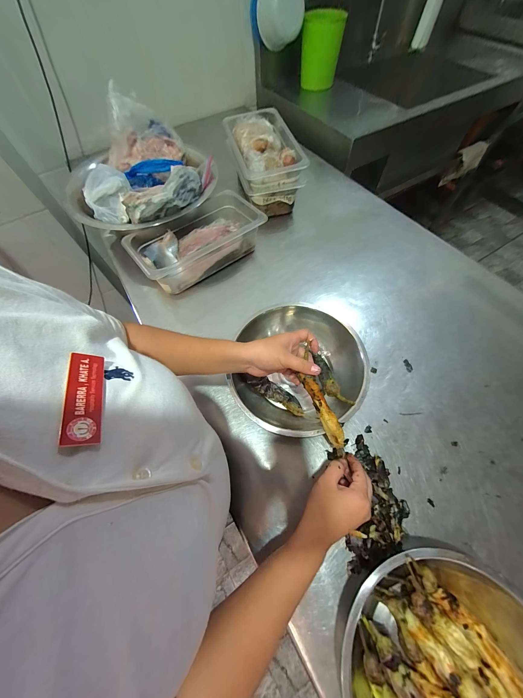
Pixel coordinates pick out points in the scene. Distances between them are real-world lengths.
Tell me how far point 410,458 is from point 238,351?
13.68 inches

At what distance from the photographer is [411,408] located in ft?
1.444

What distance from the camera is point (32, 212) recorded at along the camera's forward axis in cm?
80.9

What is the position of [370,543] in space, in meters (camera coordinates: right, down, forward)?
(0.155, 0.275, 0.335)

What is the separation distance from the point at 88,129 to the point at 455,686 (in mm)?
1742

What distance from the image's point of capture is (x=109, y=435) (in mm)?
162

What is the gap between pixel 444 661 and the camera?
0.277 meters

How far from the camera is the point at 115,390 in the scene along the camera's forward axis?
18.1 cm

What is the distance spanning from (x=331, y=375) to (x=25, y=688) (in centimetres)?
41.3

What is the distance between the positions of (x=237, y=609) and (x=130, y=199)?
0.748 meters

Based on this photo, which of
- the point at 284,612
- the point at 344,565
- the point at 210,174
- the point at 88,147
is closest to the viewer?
the point at 284,612

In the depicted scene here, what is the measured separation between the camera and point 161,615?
13.9 centimetres

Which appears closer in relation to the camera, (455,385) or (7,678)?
(7,678)

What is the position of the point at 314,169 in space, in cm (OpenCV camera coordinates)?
(18.5, -62.7, 82.7)

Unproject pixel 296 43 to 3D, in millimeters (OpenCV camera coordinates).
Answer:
(146, -1278, 991)

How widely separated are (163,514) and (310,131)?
1.185 meters

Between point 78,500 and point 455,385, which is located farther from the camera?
point 455,385

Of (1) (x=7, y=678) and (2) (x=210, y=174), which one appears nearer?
(1) (x=7, y=678)

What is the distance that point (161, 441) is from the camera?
186 millimetres

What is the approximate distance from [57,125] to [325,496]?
1.315 meters

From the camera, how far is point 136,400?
18.5cm

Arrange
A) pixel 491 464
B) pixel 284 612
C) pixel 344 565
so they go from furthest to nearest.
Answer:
pixel 491 464 > pixel 344 565 > pixel 284 612

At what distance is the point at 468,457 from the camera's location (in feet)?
1.323
